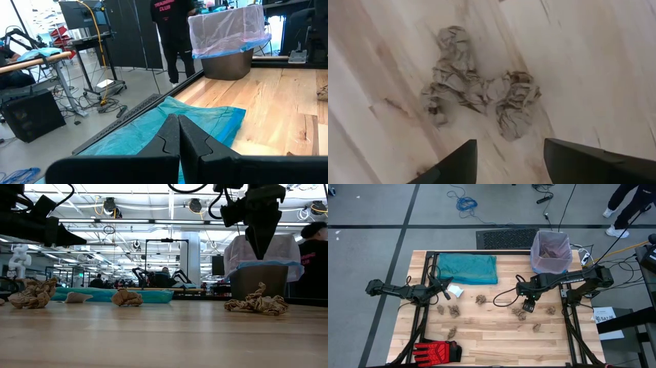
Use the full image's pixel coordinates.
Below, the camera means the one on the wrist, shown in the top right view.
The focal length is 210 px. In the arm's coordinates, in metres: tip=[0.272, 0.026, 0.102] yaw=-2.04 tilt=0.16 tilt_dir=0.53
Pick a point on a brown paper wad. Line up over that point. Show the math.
Brown paper wad: pixel (479, 91)
Spot straight below the gripper: (515, 101)
Error right in the image ≈ -0.035 m
Error up in the image ≈ 0.010 m
Image right, in the arm's axes = (cos(yaw), sin(yaw)) = (cos(-2.04), sin(-2.04)) = (-0.452, -0.892)
Image up, in the arm's axes = (-sin(yaw), cos(yaw)) = (0.892, -0.452)
Move = error right · image right + error up · image up = -0.035 · (-0.452, -0.892) + 0.010 · (0.892, -0.452) = (0.025, 0.027) m
Target = tip + move = (0.272, 0.026) + (0.025, 0.027) = (0.297, 0.053) m
Distance to move = √(0.025² + 0.027²) = 0.037 m
Lined up before moving (within 0.02 m)? 0.037 ≥ 0.02, so no
